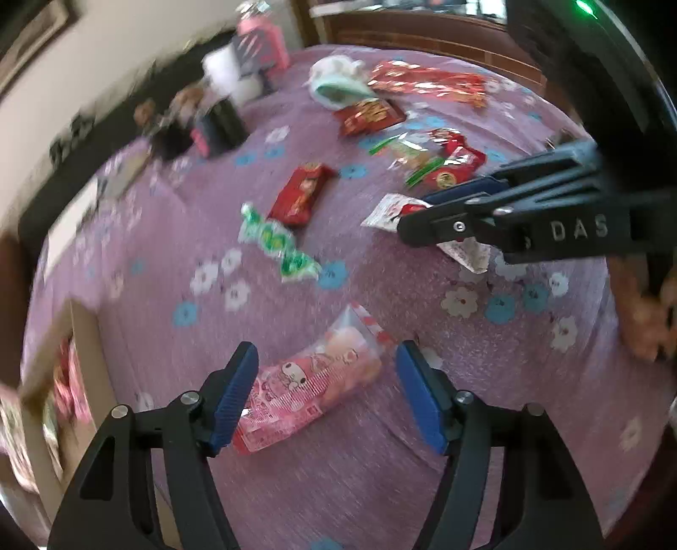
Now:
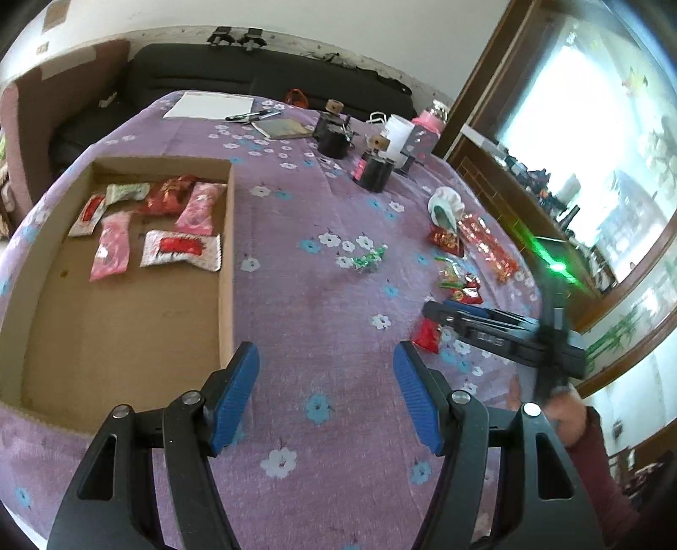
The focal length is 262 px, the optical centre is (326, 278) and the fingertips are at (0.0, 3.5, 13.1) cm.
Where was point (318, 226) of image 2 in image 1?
[184, 269]
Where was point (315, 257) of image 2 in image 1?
[198, 328]
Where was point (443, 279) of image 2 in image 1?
[405, 173]
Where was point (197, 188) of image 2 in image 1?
[70, 354]
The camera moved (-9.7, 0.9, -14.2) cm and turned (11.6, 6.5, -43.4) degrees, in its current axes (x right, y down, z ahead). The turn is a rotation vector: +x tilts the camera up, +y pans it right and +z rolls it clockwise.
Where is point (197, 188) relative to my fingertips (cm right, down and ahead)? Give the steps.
In image 1: (70, 354)
Lens distortion: too large to triangulate
Estimated depth ≈ 26.2 cm
Right of the camera ≈ -14.8 cm
Down from the camera ≈ -10.3 cm
Offset = (right, down, depth) - fingertips = (-14.8, -10.3, 26.2) - (0.0, 3.5, 13.1) = (-14.8, -13.8, 13.1) cm
If I closed now, would that point be between the fingertips? no
